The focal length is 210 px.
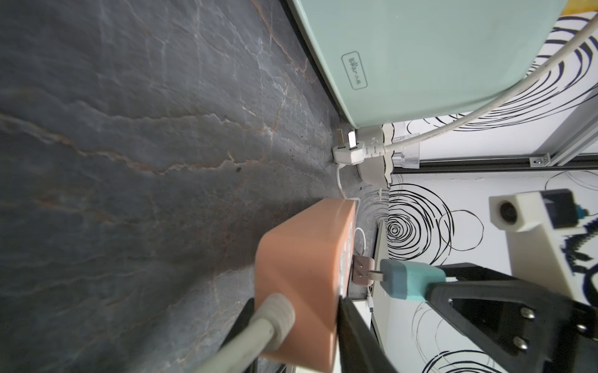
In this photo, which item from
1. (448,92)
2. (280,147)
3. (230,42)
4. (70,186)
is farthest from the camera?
(448,92)

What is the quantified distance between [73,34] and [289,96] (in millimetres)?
123

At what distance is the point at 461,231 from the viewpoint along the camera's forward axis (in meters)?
0.664

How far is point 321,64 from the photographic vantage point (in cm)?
17.8

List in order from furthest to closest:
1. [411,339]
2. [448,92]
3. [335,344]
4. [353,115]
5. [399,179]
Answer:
[399,179]
[411,339]
[353,115]
[448,92]
[335,344]

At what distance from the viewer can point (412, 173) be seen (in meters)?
0.775

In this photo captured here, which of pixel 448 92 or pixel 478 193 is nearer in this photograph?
pixel 448 92

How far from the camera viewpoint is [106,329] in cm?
6.9

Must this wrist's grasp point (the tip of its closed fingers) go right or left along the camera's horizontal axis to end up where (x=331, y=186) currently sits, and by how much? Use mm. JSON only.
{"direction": "right", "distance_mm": 42}

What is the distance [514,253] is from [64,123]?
0.323 metres

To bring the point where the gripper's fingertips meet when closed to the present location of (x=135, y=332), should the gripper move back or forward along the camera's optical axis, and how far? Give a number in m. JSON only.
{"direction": "back", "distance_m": 0.019}

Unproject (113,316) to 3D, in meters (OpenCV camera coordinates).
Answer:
(-0.062, 0.040, 0.071)

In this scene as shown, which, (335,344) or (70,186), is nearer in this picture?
(70,186)

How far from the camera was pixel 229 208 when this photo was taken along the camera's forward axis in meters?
0.114

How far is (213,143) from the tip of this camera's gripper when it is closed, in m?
0.083

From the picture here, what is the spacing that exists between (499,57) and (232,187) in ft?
0.655

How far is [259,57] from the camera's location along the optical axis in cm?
13.4

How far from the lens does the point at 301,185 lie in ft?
0.602

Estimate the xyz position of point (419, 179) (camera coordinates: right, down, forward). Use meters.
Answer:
(0.447, -0.031, 0.763)

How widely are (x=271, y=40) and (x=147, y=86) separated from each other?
9.6 cm

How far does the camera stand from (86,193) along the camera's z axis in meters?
0.065

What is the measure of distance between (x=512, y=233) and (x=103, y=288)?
30.2 centimetres

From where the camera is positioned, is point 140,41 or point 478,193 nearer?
point 140,41

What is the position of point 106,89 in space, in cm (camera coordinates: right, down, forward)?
(-6.2, -3.1, 6.9)

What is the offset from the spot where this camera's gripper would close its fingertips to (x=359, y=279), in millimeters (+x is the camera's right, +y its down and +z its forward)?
(97, 80, 226)

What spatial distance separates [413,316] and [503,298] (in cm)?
61.6

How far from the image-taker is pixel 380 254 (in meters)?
0.500
